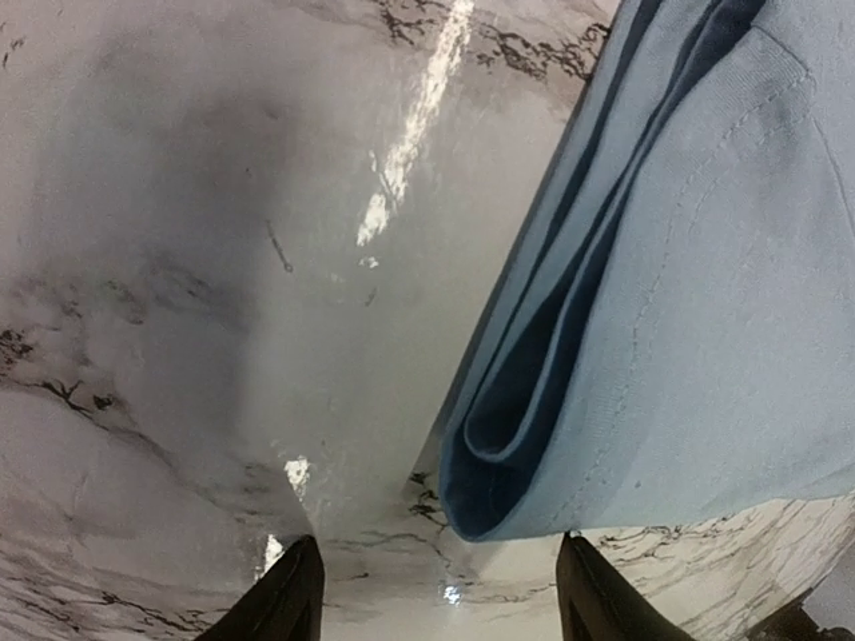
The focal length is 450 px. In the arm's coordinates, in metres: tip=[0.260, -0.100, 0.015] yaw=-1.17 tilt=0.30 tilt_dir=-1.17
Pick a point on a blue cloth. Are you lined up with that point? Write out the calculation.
Blue cloth: pixel (657, 377)
Where the gripper would land: (428, 533)
Offset right in the image ≈ 0.059 m
Offset up in the image ≈ 0.034 m
Image right, in the arm's axes = (cos(yaw), sin(yaw)) = (cos(-1.17), sin(-1.17)) = (0.390, -0.921)
Image up, in the arm's axes = (-sin(yaw), cos(yaw)) = (0.921, 0.390)
Move = offset right · image right + offset up · image up = 0.059 · (0.390, -0.921) + 0.034 · (0.921, 0.390) = (0.054, -0.041) m
Target = tip + move = (0.260, -0.100) + (0.054, -0.041) = (0.314, -0.141) m
Length of the move = √(0.054² + (-0.041)²) = 0.068 m
Lined up (within 0.02 m)? 0.068 ≥ 0.02, so no
